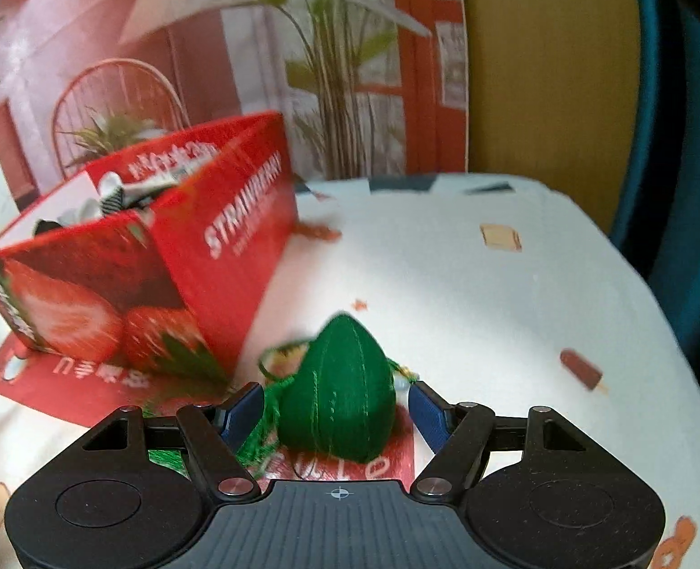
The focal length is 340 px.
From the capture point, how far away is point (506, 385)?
7.44 inches

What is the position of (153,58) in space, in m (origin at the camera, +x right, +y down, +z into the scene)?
(-0.372, -0.450, 0.465)

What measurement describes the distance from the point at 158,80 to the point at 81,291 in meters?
0.561

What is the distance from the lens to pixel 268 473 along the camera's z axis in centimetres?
15.9

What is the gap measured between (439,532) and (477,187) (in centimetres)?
47.1

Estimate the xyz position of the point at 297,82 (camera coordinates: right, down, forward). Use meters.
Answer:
(-0.089, -0.359, 0.519)

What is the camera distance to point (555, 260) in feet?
0.925

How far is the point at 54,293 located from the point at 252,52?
1.700ft

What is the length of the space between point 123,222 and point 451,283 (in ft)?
0.791

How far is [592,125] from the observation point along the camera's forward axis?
0.419m

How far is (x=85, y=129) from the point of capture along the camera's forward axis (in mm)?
550

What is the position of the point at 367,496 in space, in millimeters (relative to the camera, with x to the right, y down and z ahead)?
(3, 38, 53)

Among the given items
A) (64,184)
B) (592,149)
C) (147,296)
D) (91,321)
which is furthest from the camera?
(592,149)

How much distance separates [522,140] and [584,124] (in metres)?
0.125

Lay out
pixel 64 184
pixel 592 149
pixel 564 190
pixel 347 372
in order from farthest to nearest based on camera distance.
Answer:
pixel 564 190 > pixel 592 149 > pixel 64 184 > pixel 347 372

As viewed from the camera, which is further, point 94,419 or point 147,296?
point 94,419

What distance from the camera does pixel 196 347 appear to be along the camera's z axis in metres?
0.190

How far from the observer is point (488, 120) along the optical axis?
1.722ft

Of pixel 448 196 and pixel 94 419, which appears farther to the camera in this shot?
pixel 448 196

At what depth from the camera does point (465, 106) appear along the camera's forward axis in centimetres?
51.6

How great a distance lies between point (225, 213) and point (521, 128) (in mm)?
538

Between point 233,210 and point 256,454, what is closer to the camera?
point 256,454

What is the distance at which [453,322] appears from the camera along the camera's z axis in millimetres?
238
